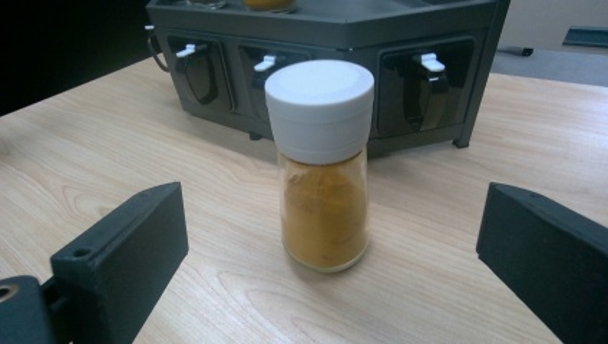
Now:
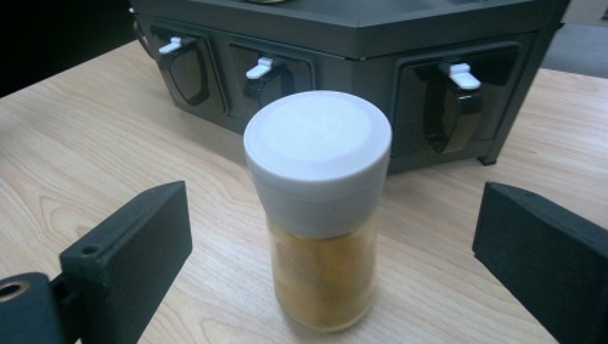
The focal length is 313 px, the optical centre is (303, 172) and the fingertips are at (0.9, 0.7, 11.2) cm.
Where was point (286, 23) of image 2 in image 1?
[287, 24]
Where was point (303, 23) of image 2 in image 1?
[301, 23]
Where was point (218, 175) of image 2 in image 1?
[226, 164]
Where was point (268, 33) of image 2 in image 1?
[272, 34]
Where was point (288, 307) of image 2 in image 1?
[295, 248]
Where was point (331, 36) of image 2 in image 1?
[325, 31]
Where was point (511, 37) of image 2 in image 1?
[467, 33]
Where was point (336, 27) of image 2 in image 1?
[328, 25]
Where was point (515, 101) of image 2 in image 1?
[477, 87]
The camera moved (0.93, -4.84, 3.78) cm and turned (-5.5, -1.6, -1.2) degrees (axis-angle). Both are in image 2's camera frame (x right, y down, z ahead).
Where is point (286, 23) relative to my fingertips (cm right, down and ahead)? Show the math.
Match in image 1: (287, 24)
Lens distortion: small
With the camera's turn undone = (287, 24) rotated by (5.5, 1.6, 1.2) degrees = (299, -15)
Disparity in y = -15 − 23 = -38 px
Pixels from centre = -15 − 172 = -187 px
Depth = (focal length × move down − pixels from centre × move ahead) ÷ disparity = (313 × (-4.84) − (-187) × 3.78) ÷ (-38) = (-1514.92 − (-706.86)) ÷ (-38) = -808.06 ÷ (-38) = 21.3 cm
Right of the camera = (x − centre x) × depth ÷ focal length = (286 − 303) × 21.3 ÷ 313 = -1.2 cm
Down from the camera = (y − centre y) × depth ÷ focal length = (23 − 172) × 21.3 ÷ 313 = -10.1 cm
Offset = (right, down, depth) − fingertips = (-1.2, -10.1, 21.3) − (0.9, 0.7, 11.2) = (-2.1, -10.8, 10.1) cm
Would closing now pinch that exact spot? no
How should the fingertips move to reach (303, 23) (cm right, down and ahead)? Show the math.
Match in image 1: (301, 23)
Lens distortion: small
With the camera's turn undone = (301, 23) rotated by (5.5, 1.6, 1.2) degrees = (313, -16)
Disparity in y = -16 − 23 = -39 px
Pixels from centre = -16 − 172 = -188 px
Depth = (focal length × move down − pixels from centre × move ahead) ÷ disparity = (313 × (-4.84) − (-188) × 3.78) ÷ (-39) = (-1514.92 − (-710.64)) ÷ (-39) = -804.28 ÷ (-39) = 20.6 cm
Right of the camera = (x − centre x) × depth ÷ focal length = (303 − 303) × 20.6 ÷ 313 = 0.0 cm
Down from the camera = (y − centre y) × depth ÷ focal length = (23 − 172) × 20.6 ÷ 313 = -9.8 cm
Offset = (right, down, depth) − fingertips = (0.0, -9.8, 20.6) − (0.9, 0.7, 11.2) = (-0.9, -10.5, 9.4) cm
Would closing now pinch that exact spot? no
